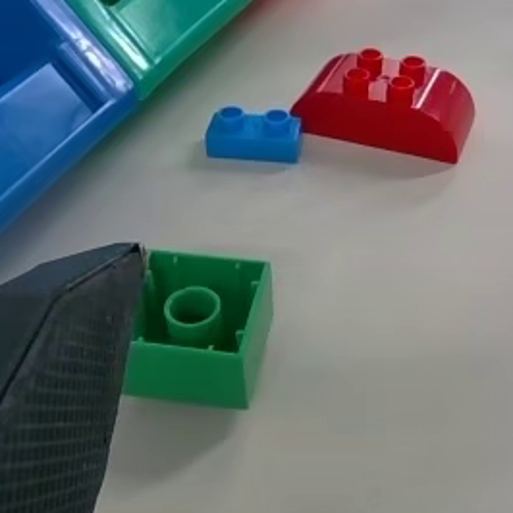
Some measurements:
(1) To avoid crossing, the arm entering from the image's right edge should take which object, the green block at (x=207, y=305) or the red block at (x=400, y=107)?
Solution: the red block
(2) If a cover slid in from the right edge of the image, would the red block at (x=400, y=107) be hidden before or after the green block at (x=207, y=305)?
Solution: before
